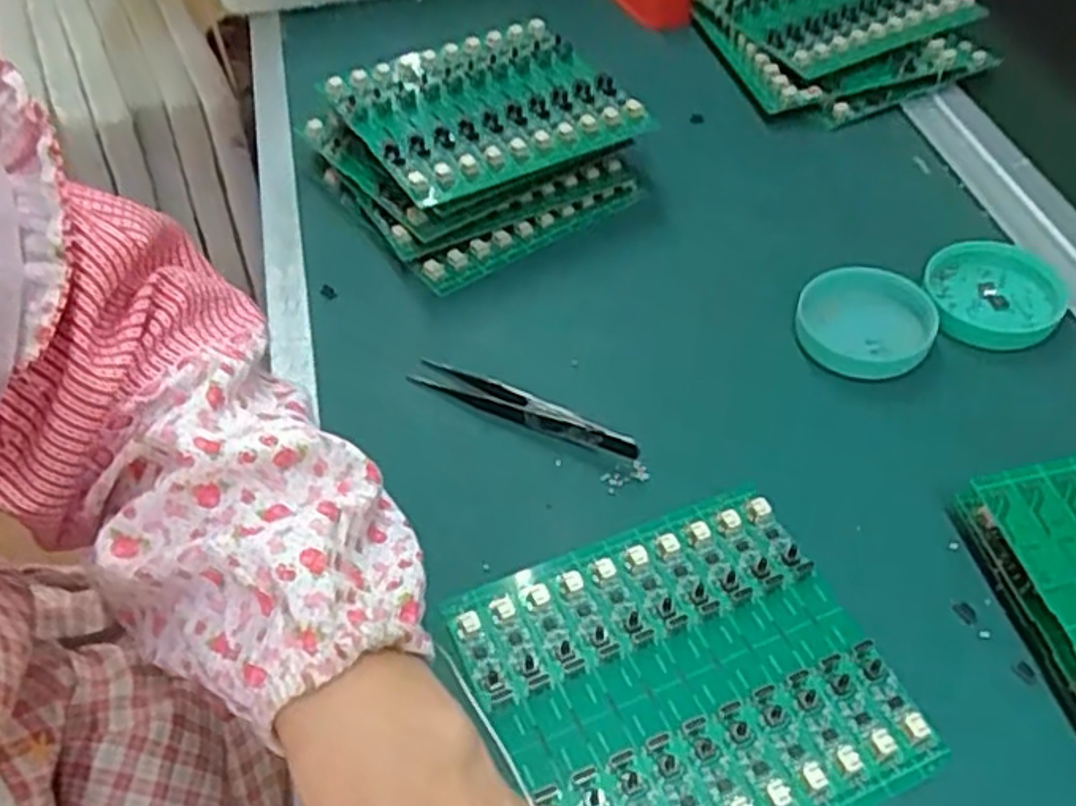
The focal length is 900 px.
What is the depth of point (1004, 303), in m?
0.45
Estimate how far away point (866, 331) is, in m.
0.43
